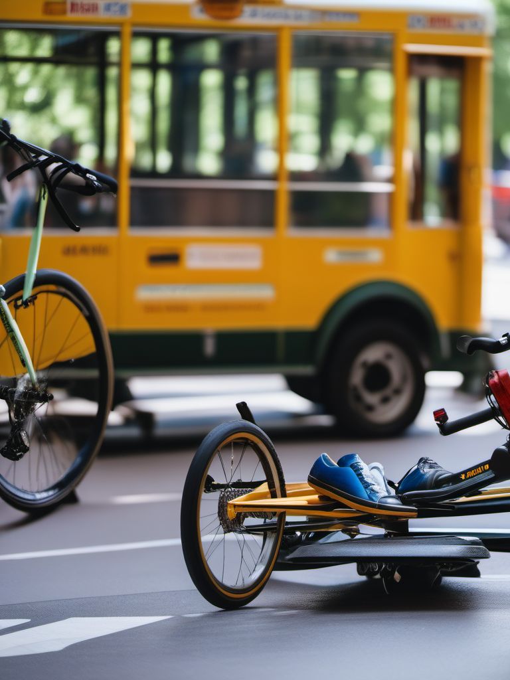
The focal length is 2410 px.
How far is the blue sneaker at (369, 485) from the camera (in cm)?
870.6
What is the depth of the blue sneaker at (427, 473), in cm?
897.3
